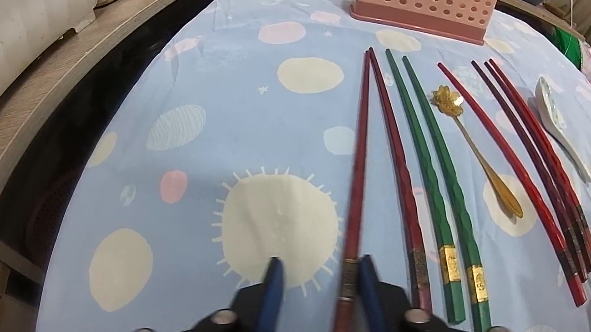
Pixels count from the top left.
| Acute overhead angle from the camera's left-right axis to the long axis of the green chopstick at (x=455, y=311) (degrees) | 88 |
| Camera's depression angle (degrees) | 52 |
